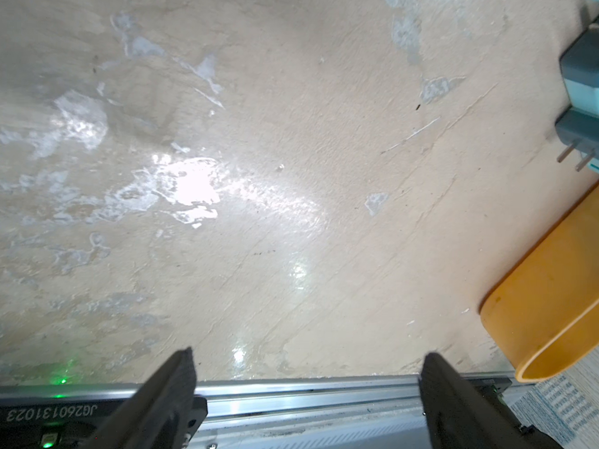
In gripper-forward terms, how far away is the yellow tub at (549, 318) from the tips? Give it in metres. 0.147
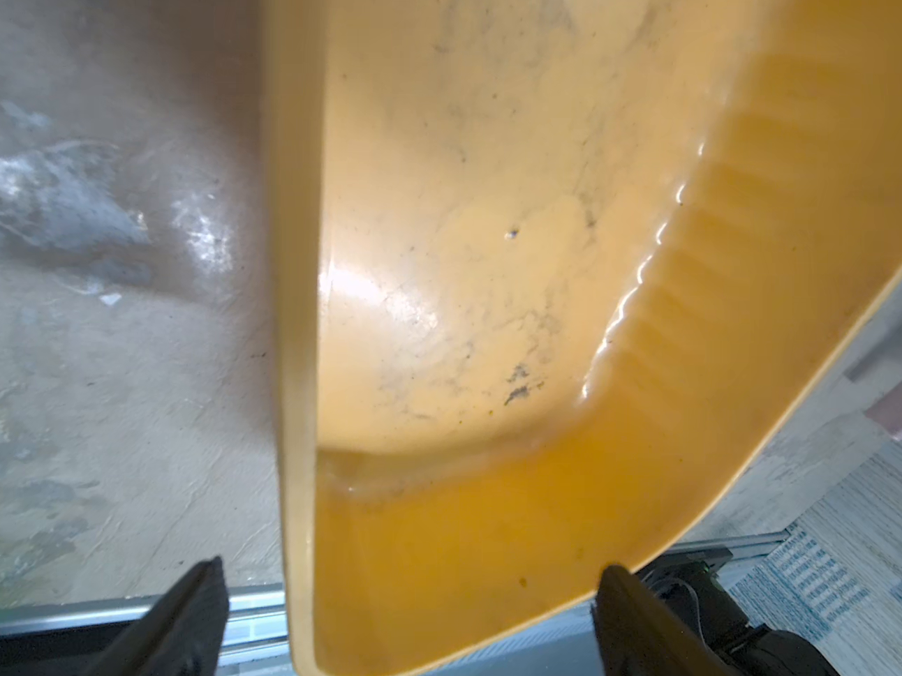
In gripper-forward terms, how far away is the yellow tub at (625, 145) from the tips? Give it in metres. 0.090
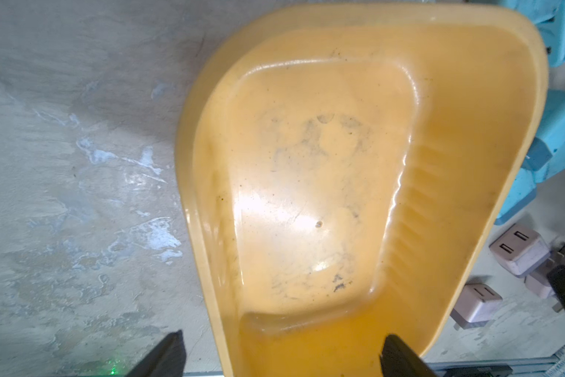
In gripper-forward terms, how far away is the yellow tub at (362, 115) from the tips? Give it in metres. 0.103
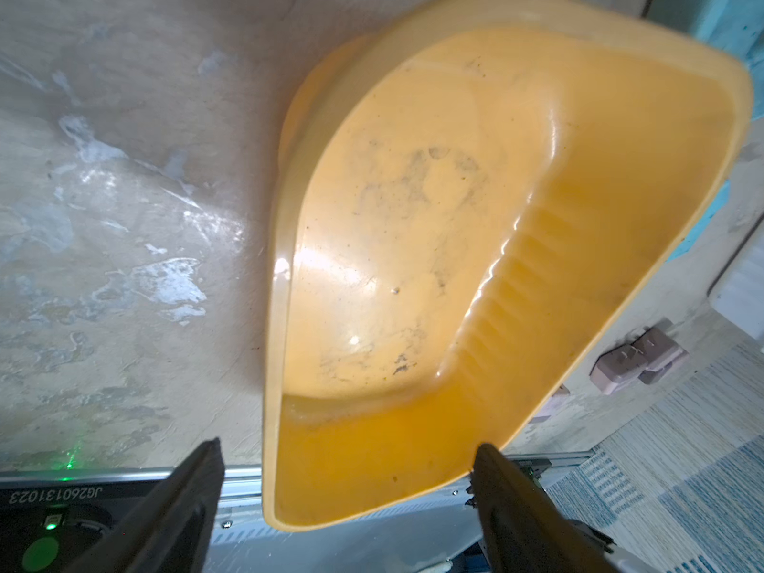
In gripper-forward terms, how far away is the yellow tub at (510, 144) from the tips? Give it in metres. 0.100
